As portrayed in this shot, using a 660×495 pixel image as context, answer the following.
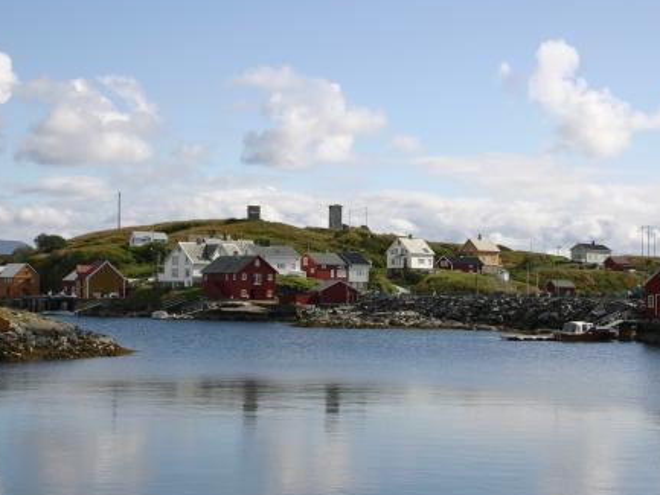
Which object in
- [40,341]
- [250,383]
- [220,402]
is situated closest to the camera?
[220,402]

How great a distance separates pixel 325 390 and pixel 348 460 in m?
18.0

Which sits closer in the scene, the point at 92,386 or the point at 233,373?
the point at 92,386

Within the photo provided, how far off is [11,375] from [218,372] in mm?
10498

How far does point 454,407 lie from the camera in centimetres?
3767

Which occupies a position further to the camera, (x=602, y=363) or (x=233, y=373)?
(x=602, y=363)

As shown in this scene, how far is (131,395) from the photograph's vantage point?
39359mm

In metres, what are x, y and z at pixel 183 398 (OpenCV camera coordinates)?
(-5.27, 5.43, 38.99)

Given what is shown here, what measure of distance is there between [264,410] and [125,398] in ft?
19.0

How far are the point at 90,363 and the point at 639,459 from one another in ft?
116

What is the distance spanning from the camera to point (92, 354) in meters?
61.1

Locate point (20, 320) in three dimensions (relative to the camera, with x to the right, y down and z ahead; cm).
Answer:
(-1731, 409, 6049)

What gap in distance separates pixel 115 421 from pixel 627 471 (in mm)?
14710

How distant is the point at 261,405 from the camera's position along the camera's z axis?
3679 cm

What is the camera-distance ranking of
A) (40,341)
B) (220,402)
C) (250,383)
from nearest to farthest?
(220,402) → (250,383) → (40,341)

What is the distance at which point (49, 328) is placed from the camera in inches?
2398

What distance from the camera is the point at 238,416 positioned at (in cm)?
3341

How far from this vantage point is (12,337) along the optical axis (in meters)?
57.0

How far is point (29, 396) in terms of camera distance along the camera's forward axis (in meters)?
37.9

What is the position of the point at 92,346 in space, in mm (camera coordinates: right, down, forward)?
(-13567, 5650, 61738)

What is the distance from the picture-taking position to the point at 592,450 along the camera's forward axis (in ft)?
91.9

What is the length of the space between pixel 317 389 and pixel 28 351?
20212 mm
